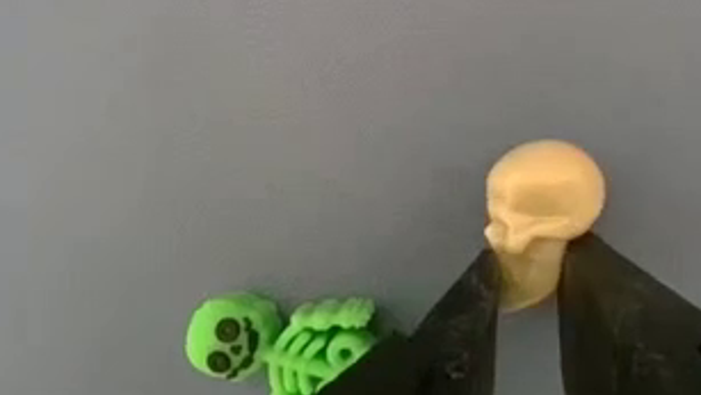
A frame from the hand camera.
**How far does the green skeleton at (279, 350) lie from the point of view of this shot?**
4.2 in

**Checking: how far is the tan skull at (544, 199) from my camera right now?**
3.8 in

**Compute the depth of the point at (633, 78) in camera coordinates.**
4.3 in

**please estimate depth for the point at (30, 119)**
4.8 in

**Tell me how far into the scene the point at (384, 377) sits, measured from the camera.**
2.6 in

